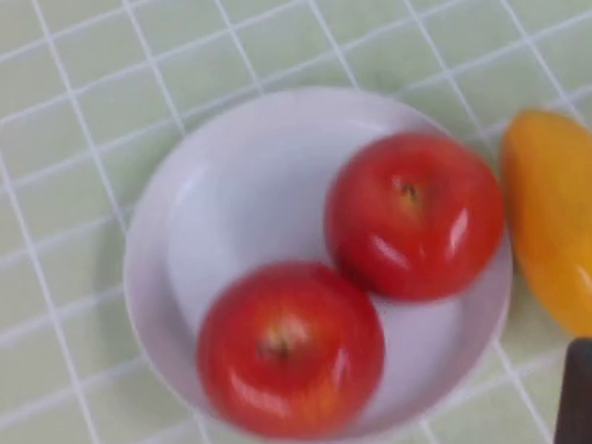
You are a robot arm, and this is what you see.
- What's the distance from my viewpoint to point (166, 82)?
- 50.4 cm
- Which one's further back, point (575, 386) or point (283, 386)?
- point (283, 386)
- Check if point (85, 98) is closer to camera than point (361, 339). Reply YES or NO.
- NO
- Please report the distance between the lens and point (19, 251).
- 47.4 cm
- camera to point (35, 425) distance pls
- 43.6 cm
